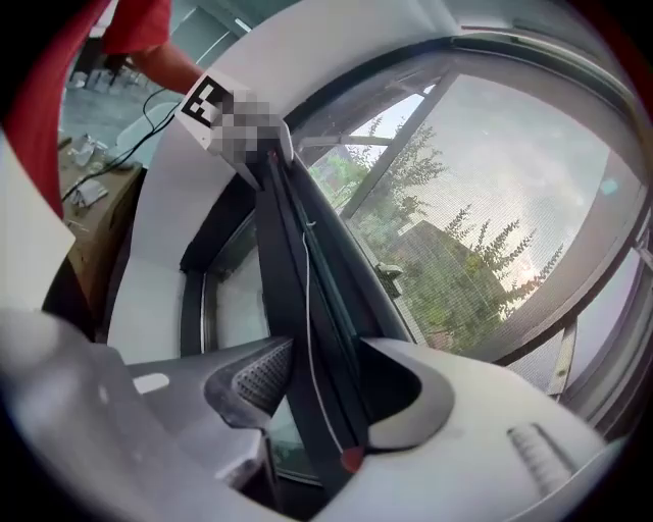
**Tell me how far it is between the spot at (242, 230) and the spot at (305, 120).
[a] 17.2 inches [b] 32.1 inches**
a

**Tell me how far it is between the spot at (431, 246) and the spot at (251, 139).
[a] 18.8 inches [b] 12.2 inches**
a

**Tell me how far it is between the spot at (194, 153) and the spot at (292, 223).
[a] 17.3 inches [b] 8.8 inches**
a

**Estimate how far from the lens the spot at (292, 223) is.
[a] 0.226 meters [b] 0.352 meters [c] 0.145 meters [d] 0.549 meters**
c

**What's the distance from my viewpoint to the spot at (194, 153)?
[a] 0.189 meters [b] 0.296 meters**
b

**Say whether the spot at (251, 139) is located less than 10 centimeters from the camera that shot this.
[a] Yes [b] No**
b

